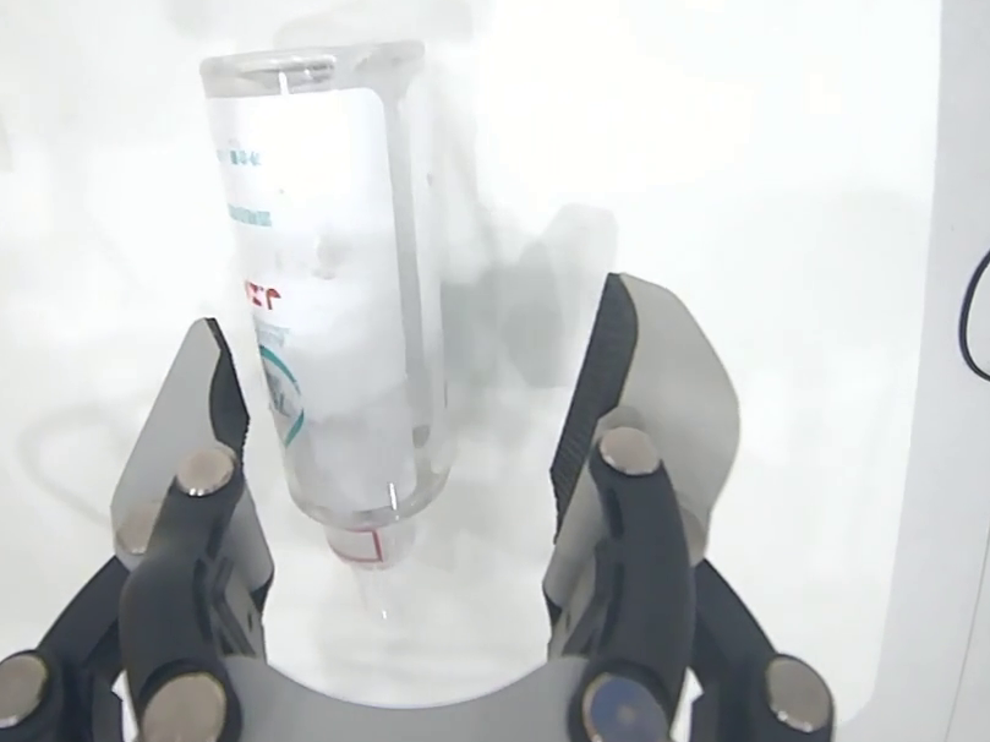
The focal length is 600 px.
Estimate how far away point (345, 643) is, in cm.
20.3
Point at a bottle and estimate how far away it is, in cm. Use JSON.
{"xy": [322, 135], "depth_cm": 9.0}
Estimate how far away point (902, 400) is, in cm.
14.2
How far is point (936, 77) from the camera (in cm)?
11.3
